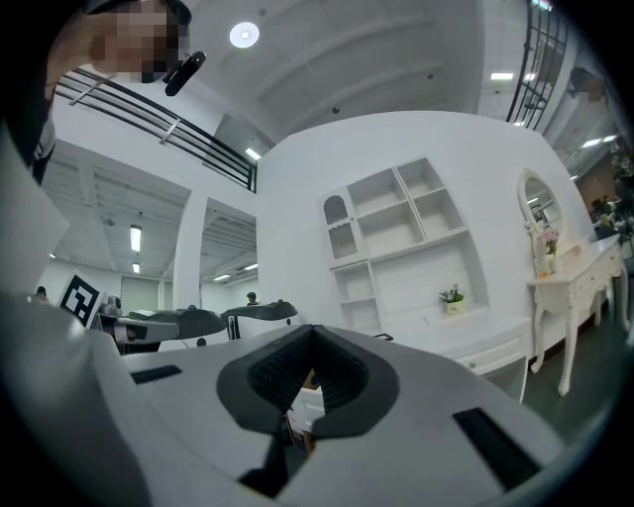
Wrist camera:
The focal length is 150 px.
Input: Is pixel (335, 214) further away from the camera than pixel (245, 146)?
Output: No.
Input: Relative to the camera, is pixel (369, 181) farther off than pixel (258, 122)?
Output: No.
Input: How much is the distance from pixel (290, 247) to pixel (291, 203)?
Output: The real-world distance between pixel (290, 247) and pixel (291, 203) is approximately 0.58 m.
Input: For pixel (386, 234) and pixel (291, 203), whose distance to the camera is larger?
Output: Measured from the camera, the farther of pixel (386, 234) and pixel (291, 203) is pixel (291, 203).
